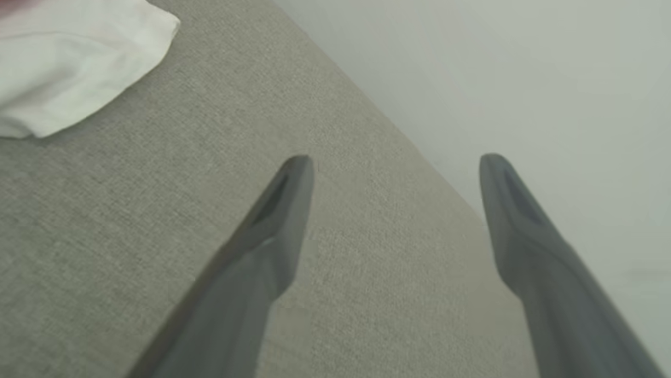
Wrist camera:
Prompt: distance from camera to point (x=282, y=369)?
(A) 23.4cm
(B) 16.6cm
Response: (A) 23.4cm

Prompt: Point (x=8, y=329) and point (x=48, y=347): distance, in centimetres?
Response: 1.5cm

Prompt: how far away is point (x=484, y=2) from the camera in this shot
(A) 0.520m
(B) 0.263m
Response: (A) 0.520m

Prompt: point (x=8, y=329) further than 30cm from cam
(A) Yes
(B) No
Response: (B) No

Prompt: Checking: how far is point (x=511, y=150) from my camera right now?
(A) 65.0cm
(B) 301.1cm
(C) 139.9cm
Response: (A) 65.0cm

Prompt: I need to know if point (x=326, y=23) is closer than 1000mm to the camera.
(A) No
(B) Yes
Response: (B) Yes

